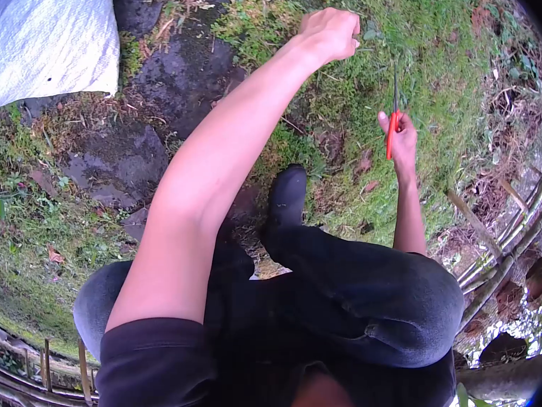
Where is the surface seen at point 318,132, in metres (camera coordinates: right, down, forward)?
(0.112, -0.163, 0.475)

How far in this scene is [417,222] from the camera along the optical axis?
0.35 m

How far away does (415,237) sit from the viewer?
35.2 cm

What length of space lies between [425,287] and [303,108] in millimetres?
392

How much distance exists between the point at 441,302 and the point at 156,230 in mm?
273

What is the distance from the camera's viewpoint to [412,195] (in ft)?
1.16

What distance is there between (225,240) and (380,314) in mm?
390

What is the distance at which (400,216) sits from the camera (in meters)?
0.39

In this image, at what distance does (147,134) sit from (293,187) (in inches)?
12.48

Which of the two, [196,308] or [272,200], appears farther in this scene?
[272,200]

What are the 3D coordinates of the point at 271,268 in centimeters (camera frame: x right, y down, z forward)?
(0.3, 23.4, 75.7)

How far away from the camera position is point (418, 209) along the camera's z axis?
1.160 ft

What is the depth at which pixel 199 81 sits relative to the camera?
0.29 m

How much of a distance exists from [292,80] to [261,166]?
25.2 cm

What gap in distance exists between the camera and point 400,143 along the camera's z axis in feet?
1.13

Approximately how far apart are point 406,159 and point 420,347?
1.064 ft

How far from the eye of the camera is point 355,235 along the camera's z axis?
0.89 metres

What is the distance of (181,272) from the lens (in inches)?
5.82

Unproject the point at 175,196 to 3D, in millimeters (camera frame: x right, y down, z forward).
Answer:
(-81, -6, 172)
